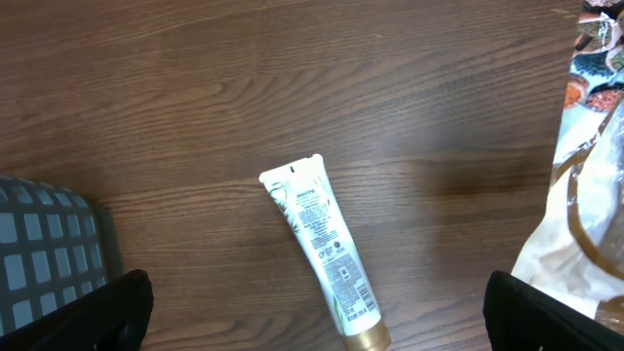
Measure pixel (176, 148) to pixel (247, 237), straight line.
[a] 14 cm
[b] 27 cm
[a]
I want to know how far pixel (331, 41) is from pixel (301, 38).
[a] 2 cm
[b] 4 cm
[b]
Looking at this photo, what's the depth of pixel (301, 38)?
[a] 39 cm
[b] 23 cm
[a]
Can you tell how far pixel (176, 148) is from the camera?
[a] 39 cm
[b] 144 cm
[c] 75 cm
[d] 275 cm
[a]
Need depth of pixel (359, 131) from the camera.
[a] 19 cm
[b] 37 cm
[b]
Can you tell how far pixel (39, 99) is from the camera?
[a] 65 cm
[b] 42 cm
[c] 161 cm
[d] 102 cm
[b]
What's the distance from my viewpoint to pixel (263, 292)?
[a] 37 cm
[b] 17 cm
[a]
